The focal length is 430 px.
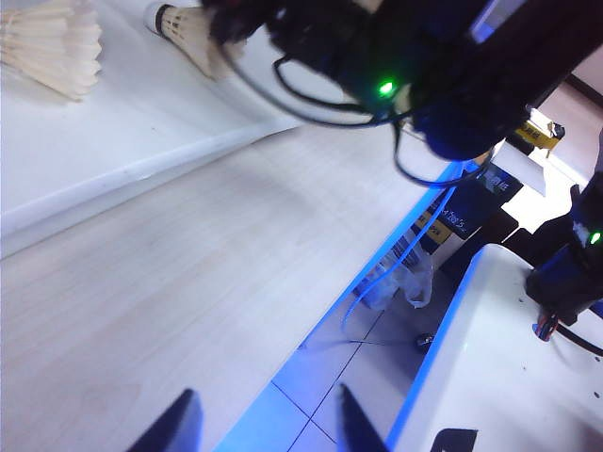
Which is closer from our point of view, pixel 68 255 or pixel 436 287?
pixel 68 255

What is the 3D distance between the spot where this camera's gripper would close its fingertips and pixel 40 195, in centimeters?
19.9

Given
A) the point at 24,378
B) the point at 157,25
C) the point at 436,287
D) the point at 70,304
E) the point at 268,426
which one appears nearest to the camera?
the point at 24,378

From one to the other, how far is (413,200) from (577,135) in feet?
10.703

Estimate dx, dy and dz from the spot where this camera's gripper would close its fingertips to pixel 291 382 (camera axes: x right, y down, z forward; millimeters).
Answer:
(-38, 373, 1036)

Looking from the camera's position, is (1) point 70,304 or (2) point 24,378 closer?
(2) point 24,378

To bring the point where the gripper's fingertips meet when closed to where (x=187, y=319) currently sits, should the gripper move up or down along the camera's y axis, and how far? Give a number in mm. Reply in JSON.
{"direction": "down", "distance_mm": 24}

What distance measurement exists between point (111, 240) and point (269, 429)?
0.881 m

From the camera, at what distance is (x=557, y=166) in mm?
2657

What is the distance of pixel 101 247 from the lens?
292 mm

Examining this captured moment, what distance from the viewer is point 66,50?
0.862 feet

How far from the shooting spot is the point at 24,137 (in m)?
0.250

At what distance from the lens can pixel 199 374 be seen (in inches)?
10.46

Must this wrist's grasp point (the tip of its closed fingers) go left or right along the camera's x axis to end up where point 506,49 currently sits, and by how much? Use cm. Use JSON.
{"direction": "right", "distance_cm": 13.3}

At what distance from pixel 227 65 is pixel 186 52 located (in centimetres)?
3.9

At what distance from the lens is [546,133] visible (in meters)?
1.584

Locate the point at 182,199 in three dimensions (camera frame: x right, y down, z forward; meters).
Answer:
(-0.105, -0.023, 0.352)

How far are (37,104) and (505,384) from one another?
1.330 ft

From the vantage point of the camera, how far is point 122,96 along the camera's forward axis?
31.1 cm

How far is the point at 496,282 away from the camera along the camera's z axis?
1.493ft

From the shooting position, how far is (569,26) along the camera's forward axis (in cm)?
25.3

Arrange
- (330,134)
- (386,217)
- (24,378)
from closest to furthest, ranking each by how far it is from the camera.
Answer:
(24,378) < (386,217) < (330,134)

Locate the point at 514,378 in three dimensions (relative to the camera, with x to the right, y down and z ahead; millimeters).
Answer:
(177, 130, 371)

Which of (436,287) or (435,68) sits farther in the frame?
(436,287)

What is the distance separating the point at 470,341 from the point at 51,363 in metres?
0.317

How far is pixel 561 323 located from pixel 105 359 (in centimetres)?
42.5

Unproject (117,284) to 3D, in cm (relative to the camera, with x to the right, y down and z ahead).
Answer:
(-12.5, 3.8, 28.0)
